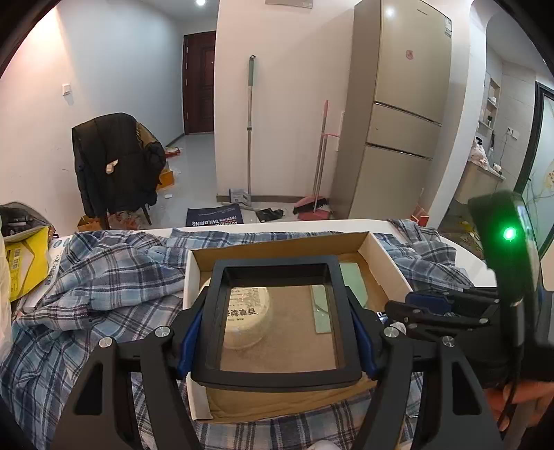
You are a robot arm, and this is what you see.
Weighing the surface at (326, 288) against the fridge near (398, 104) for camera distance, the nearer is the surface at (326, 288).
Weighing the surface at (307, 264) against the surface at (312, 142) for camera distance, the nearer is the surface at (307, 264).
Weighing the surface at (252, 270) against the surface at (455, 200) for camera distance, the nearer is the surface at (252, 270).
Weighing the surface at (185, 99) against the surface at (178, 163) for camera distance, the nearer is the surface at (178, 163).
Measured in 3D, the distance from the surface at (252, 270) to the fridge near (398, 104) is 125.2 cm.
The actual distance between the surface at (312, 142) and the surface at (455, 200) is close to 146.3 cm.
